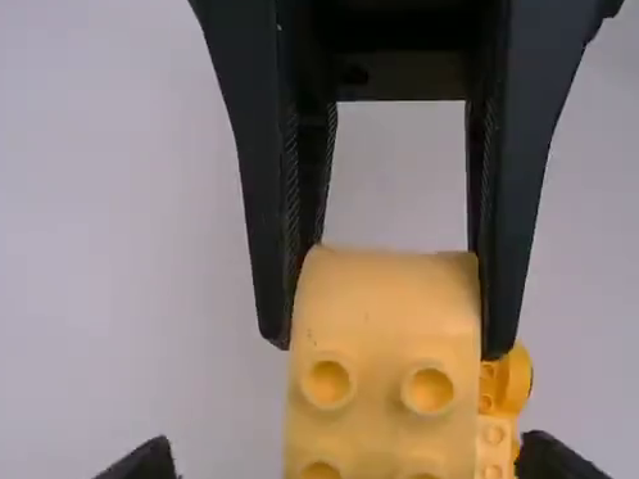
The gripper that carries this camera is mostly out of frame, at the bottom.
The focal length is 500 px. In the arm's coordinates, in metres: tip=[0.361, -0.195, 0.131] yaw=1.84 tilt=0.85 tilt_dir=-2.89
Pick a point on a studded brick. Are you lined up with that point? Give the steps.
Studded brick: pixel (377, 434)
Where the gripper would land if lowered vertically: (348, 461)
Gap right in the picture ≈ 0.005 m
Gap up in the picture ≈ 0.003 m
Picture right, in the arm's axes = (cos(yaw), sin(yaw)) = (cos(1.84), sin(1.84)) = (-0.266, 0.964)
Picture up, in the arm's axes = (-sin(yaw), cos(yaw)) = (-0.964, -0.266)
Move = gap right × picture right + gap up × picture up = 0.005 × (-0.266, 0.964) + 0.003 × (-0.964, -0.266) = (-0.004, 0.004) m
Target = tip + move = (0.361, -0.195) + (-0.004, 0.004) = (0.357, -0.191) m
Distance to move = √((-0.004)² + 0.004²) = 0.006 m
Lined up (within 0.02 m)? 0.006 < 0.02, so yes
